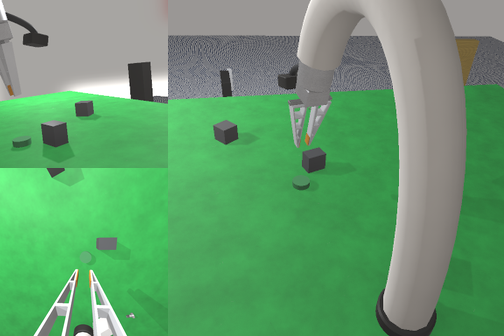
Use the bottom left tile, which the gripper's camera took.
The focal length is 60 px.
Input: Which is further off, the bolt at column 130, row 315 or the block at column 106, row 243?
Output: bolt
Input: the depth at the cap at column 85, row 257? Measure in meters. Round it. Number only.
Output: 0.20
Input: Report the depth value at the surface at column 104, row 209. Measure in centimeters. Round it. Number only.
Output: 18
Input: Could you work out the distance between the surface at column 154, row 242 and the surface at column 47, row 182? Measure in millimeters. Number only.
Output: 370
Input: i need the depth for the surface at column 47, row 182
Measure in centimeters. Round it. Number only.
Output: 18
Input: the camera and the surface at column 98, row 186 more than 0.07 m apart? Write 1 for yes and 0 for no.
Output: 1
